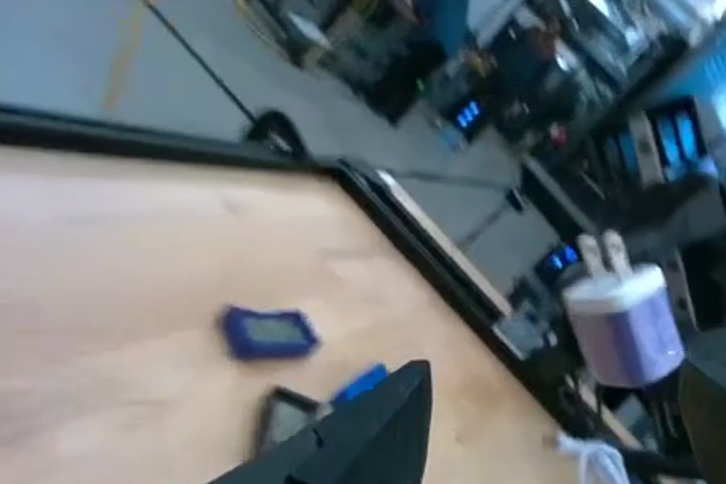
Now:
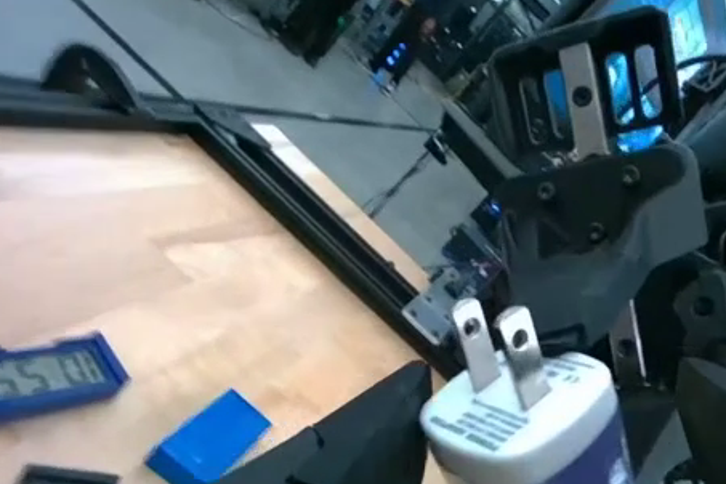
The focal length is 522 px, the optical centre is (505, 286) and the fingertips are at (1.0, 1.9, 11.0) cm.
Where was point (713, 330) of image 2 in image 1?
out of view
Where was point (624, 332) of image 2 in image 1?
[679, 291]
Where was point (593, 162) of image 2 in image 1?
[654, 188]
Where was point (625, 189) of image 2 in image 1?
[673, 198]
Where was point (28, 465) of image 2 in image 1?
[274, 385]
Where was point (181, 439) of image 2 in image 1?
[353, 389]
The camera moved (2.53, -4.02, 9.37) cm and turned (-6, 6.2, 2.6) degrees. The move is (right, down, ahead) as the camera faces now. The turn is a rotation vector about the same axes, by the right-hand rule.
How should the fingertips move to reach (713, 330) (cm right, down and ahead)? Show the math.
Same point in image 1: out of view, so can't triangulate
Depth ≈ 17.0 cm
Right of the camera = (x − centre x) × depth ÷ focal length = (713 − 505) × 17.0 ÷ 522 = 6.8 cm
Down from the camera = (y − centre y) × depth ÷ focal length = (330 − 286) × 17.0 ÷ 522 = 1.4 cm
Offset = (right, down, depth) − fingertips = (6.8, 1.4, 17.0) − (1.0, 1.9, 11.0) = (5.8, -0.5, 6.0) cm
Between the fingers? no
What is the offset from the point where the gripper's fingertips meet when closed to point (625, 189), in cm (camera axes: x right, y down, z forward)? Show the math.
Same point in image 1: (673, 198)
Lens distortion: small
With the camera's turn undone = (673, 198) rotated by (6, -6.2, -2.6) degrees = (610, 138)
Parallax in y = 138 − 189 = -51 px
Pixels from centre = 138 − 286 = -148 px
Depth = (focal length × move down − pixels from centre × move ahead) ÷ parallax = (522 × (-4.02) − (-148) × 9.37) ÷ (-51) = (-2098.44 − (-1386.76)) ÷ (-51) = -711.68 ÷ (-51) = 14.0 cm
Right of the camera = (x − centre x) × depth ÷ focal length = (625 − 505) × 14.0 ÷ 522 = 3.2 cm
Down from the camera = (y − centre y) × depth ÷ focal length = (189 − 286) × 14.0 ÷ 522 = -2.6 cm
Offset = (right, down, depth) − fingertips = (3.2, -2.6, 14.0) − (1.0, 1.9, 11.0) = (2.2, -4.5, 3.0) cm
Between the fingers? no
